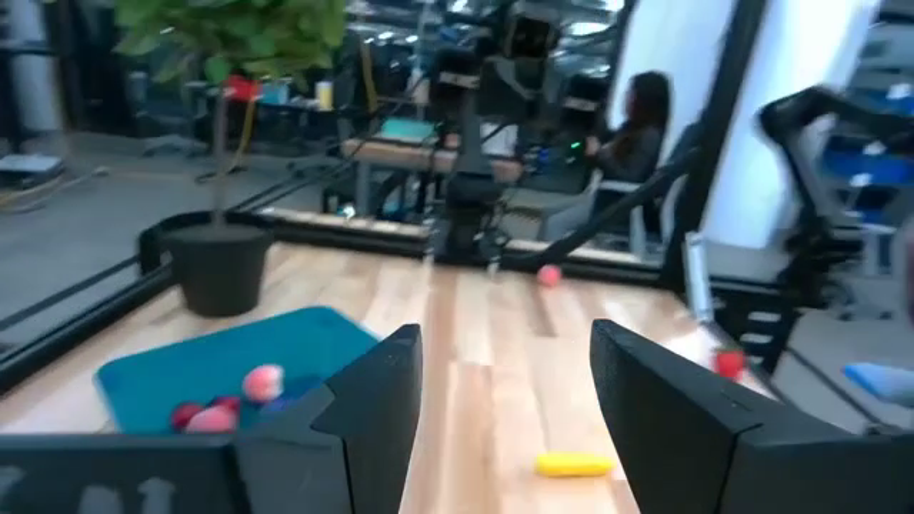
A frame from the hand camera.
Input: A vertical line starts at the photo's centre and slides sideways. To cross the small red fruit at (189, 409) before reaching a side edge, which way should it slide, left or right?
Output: Left.
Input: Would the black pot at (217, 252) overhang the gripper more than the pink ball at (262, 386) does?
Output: Yes.
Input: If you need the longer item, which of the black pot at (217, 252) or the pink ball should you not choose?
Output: The pink ball.
